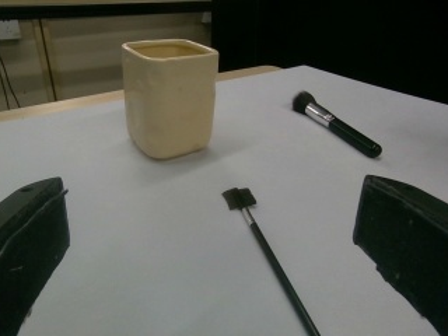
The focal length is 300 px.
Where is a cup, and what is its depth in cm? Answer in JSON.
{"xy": [168, 66], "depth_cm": 27.1}
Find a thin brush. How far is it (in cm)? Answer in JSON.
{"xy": [238, 198], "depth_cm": 27.7}
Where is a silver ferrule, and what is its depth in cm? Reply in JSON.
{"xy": [321, 115], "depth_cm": 41.9}
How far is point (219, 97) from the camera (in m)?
0.503
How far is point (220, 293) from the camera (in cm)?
19.8
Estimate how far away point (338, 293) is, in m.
0.200
